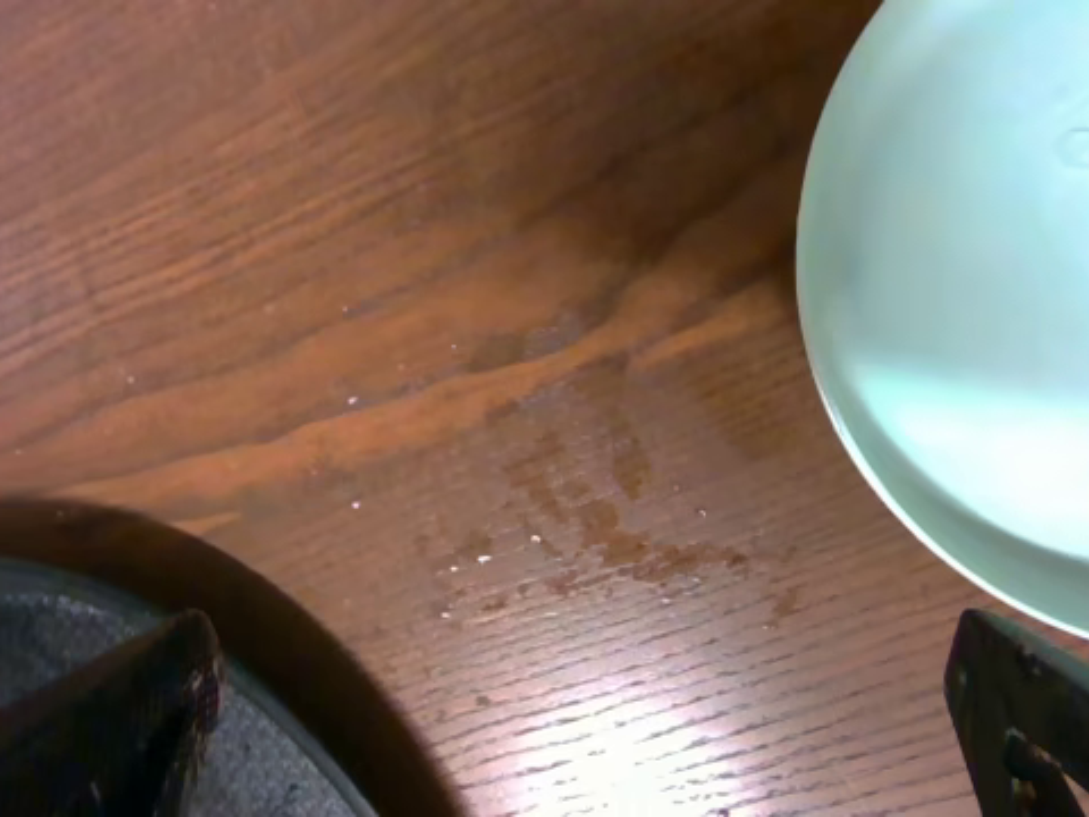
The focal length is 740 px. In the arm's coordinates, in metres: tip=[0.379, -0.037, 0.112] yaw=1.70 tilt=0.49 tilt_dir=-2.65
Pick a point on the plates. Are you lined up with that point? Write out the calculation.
Plates: at (1081, 341)
Spot straight below the gripper: (653, 537)
Error right in the image ≈ 0.112 m
Error up in the image ≈ 0.056 m
Image right, in the arm's axes = (cos(yaw), sin(yaw)) = (cos(1.70), sin(1.70)) = (-0.129, 0.992)
Image up, in the arm's axes = (-sin(yaw), cos(yaw)) = (-0.992, -0.129)
Move = error right × image right + error up × image up = 0.112 × (-0.129, 0.992) + 0.056 × (-0.992, -0.129) = (-0.070, 0.104) m
New position = tip + move = (0.379, -0.037) + (-0.070, 0.104) = (0.309, 0.067) m
Distance to move = √((-0.070)² + 0.104²) = 0.125 m
Lined up (within 0.02 m)? 0.125 ≥ 0.02, so no
